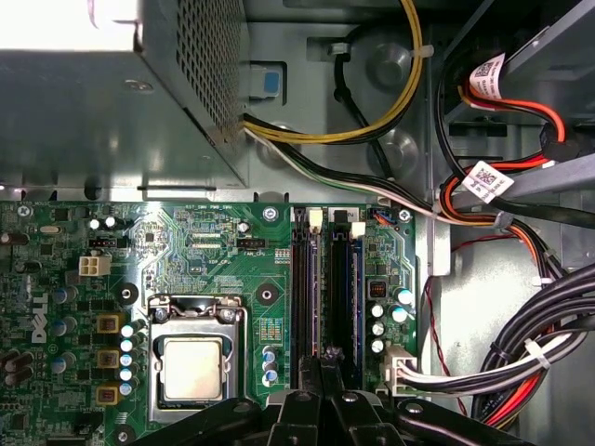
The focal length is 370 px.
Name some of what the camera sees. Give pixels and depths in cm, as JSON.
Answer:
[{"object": "processor socket", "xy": [191, 367], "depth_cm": 19.0}]

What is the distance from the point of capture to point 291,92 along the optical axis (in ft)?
0.704

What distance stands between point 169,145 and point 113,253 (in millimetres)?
107

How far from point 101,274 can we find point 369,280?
0.140 metres

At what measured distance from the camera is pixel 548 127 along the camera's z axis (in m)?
0.135

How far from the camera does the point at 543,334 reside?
15.1 cm

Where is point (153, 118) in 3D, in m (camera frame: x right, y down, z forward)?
(-0.036, -0.027, 0.092)

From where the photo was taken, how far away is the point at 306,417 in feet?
0.308

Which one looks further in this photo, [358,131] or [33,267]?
[33,267]

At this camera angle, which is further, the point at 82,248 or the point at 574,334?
the point at 82,248

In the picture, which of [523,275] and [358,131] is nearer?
[358,131]

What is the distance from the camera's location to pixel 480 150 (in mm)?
209

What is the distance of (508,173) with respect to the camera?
15.3cm

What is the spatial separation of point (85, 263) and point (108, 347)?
46 millimetres

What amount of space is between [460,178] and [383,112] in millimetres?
85

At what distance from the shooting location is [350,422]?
0.092 metres

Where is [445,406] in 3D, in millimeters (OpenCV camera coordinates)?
(83, 101, 205)

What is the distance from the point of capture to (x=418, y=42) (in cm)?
15.4
